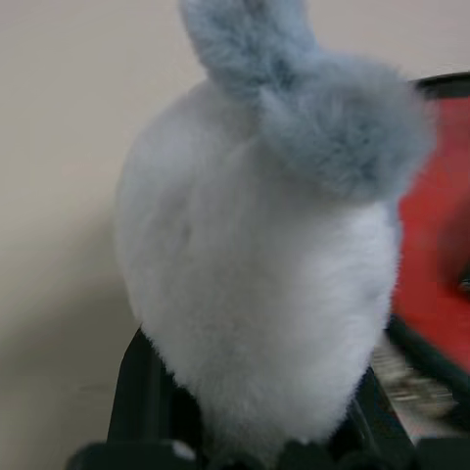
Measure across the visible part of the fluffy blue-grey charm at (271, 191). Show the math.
Actual size: about 5.9 cm
Endpoints: (202, 409), (318, 44)
Size in pixels = sqrt((318 - 202)^2 + (409 - 44)^2) = 383 px
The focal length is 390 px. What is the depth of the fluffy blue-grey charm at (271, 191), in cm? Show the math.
Distance = focal length * actual size / size in pixels = 390 * 5.9 / 383 = 6.0 cm
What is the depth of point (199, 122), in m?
0.067
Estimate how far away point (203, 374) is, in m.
0.062
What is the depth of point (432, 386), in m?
0.112
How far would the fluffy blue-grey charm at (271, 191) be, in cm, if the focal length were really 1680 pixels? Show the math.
Distance = focal length * actual size / size in pixels = 1680 * 5.9 / 383 = 25.9 cm
